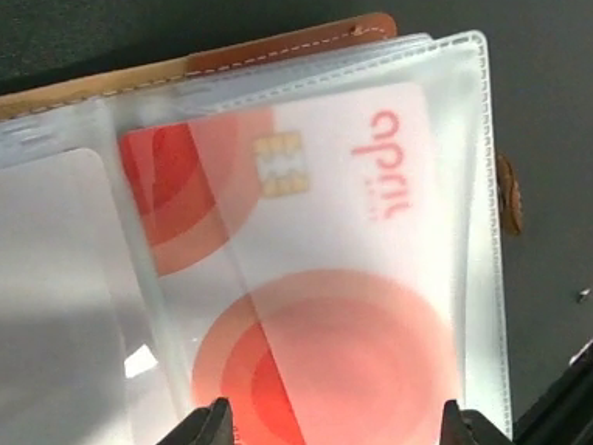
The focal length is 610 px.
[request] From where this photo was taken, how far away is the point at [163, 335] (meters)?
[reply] 0.109 m
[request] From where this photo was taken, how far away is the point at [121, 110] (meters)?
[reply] 0.103 m
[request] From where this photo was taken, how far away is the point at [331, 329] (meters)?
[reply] 0.119 m
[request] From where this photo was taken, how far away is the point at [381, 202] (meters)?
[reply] 0.112 m
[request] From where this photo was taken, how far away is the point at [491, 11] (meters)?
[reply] 0.195 m
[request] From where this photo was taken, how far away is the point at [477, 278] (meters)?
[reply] 0.122 m
